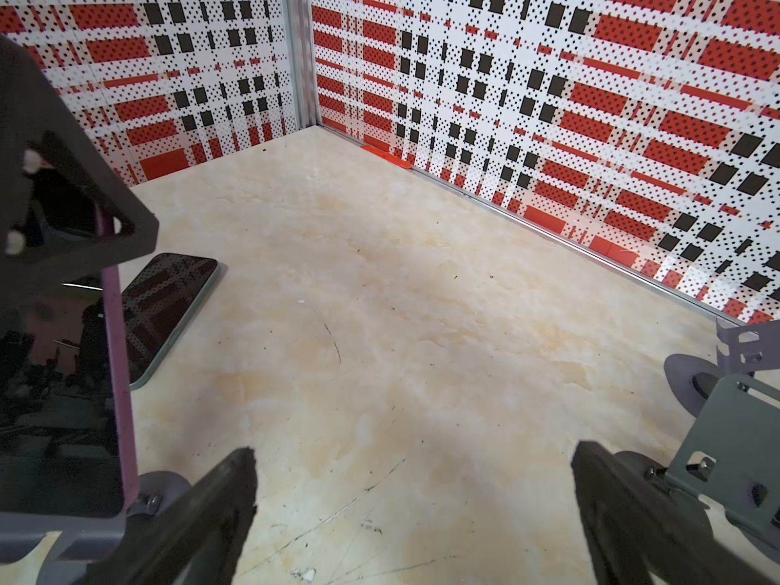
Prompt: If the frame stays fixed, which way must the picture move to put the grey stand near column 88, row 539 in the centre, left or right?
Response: right

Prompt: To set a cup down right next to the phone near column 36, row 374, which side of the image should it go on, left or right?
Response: left

